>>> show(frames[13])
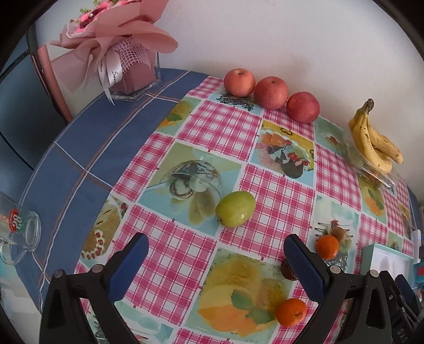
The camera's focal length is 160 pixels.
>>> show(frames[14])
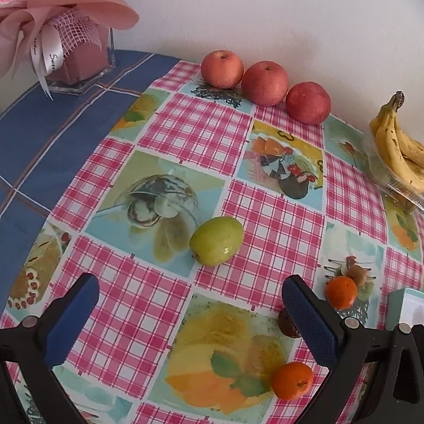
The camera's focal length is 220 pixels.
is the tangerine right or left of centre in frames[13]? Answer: right
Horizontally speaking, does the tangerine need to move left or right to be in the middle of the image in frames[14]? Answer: left
